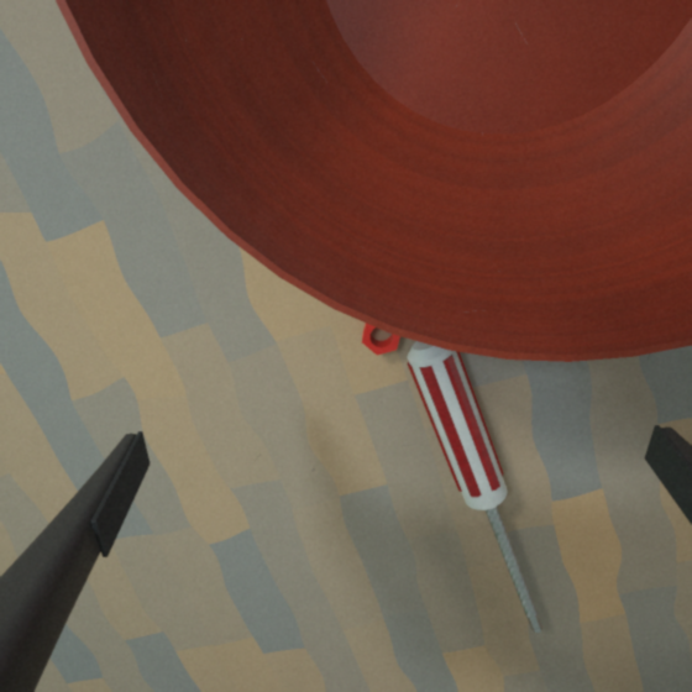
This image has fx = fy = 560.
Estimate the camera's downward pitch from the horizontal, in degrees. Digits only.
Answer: 67
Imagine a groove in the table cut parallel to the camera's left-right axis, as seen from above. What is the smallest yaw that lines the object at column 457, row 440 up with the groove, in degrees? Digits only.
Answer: 68
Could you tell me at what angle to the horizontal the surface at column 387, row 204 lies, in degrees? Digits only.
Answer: 54
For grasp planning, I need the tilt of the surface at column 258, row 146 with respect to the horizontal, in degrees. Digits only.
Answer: 63
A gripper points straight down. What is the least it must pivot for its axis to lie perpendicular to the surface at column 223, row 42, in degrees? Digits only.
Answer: 54
